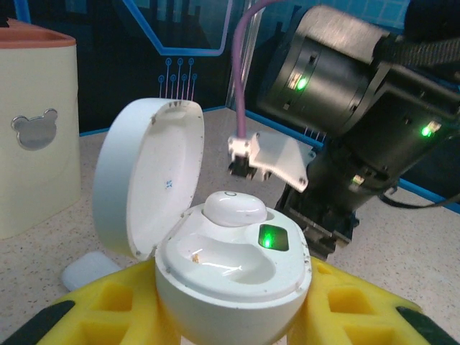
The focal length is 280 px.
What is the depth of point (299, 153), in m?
0.262
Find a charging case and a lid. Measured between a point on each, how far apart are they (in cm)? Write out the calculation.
Charging case: at (233, 267), depth ≈ 6.5 cm
Lid: at (149, 162), depth ≈ 7.7 cm
Difference across the image ≈ 3.4 cm
Depth difference = 7.7 - 6.5 = 1.2 cm
Total distance = √(difference across the image² + depth difference²) = √(3.4² + 1.2²) = 3.6 cm
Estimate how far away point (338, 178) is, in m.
0.214
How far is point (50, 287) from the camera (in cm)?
26.7
